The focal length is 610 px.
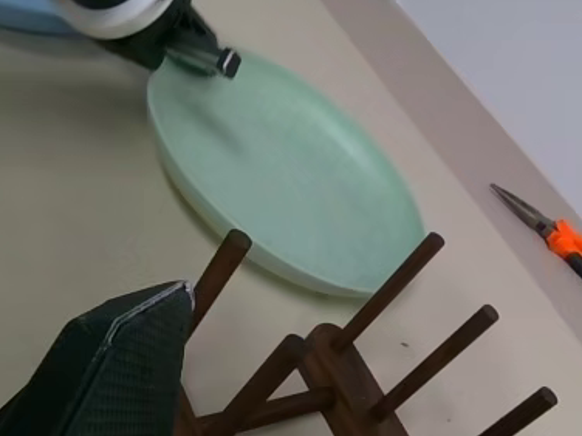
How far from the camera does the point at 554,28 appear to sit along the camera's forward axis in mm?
666

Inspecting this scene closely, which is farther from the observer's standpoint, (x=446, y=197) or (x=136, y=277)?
(x=446, y=197)

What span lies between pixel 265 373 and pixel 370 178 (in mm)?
298

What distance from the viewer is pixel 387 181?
0.446m

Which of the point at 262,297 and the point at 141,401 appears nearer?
the point at 141,401

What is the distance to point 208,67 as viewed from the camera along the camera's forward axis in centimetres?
34.6

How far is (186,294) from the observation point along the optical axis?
0.101 meters

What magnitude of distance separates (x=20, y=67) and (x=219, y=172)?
113 mm

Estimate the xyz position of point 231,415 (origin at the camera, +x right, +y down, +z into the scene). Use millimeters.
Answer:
(-18, 59, 180)

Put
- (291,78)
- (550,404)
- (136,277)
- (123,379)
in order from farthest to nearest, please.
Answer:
(291,78) > (136,277) > (550,404) > (123,379)

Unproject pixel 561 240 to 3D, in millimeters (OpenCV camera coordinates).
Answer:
(248, 20, 542)

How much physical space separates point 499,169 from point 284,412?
442 millimetres

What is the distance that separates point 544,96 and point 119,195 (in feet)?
1.764

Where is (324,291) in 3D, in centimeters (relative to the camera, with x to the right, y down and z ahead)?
(1.8, 4.0, 32.6)

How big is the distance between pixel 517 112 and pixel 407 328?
0.446 m

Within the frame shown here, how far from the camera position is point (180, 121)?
0.357m

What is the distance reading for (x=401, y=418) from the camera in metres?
0.293

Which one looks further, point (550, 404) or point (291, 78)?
point (291, 78)

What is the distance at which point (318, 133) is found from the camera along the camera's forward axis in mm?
450

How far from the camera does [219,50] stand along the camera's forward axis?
34.0 centimetres

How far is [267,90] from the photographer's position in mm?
442

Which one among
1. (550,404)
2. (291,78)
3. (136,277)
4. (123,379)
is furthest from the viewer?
(291,78)

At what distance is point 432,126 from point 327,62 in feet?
0.397
